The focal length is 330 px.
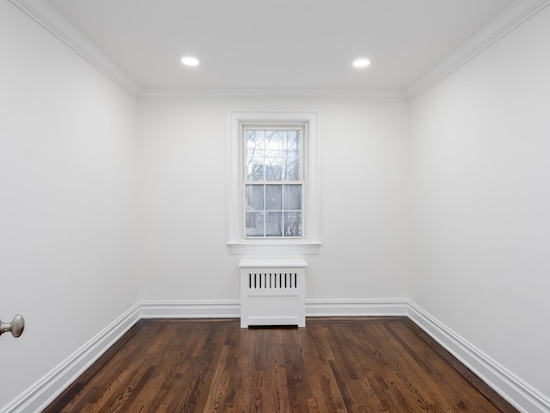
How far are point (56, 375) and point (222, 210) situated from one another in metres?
2.06

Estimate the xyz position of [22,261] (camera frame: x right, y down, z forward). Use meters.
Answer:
(-1.49, 0.33, 1.98)

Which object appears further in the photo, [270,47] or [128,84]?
[128,84]

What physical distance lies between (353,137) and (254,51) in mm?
1549

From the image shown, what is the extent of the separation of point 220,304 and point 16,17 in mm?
2987

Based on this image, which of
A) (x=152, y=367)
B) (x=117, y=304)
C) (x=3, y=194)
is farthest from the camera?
(x=117, y=304)

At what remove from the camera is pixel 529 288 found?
2036mm

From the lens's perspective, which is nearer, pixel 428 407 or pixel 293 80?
pixel 428 407

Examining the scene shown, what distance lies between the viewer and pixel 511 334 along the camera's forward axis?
2.18 metres

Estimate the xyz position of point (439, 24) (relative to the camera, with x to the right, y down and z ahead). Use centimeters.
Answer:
(117, -130, 236)

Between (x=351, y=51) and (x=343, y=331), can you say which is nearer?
(x=351, y=51)

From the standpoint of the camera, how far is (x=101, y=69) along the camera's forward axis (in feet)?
9.51

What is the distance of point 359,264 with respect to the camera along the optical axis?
3.79 meters

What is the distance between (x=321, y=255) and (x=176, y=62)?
246 cm

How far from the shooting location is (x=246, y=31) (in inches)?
96.6

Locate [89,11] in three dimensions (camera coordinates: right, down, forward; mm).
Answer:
(-1231, -1292, 2223)

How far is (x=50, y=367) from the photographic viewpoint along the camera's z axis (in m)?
2.21

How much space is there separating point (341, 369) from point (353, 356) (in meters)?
0.26

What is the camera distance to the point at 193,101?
12.2 feet

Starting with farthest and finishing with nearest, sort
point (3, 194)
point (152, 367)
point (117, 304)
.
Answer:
1. point (117, 304)
2. point (152, 367)
3. point (3, 194)

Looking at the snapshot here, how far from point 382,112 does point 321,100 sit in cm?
72

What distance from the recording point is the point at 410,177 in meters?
3.73

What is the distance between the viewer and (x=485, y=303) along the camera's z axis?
2427mm
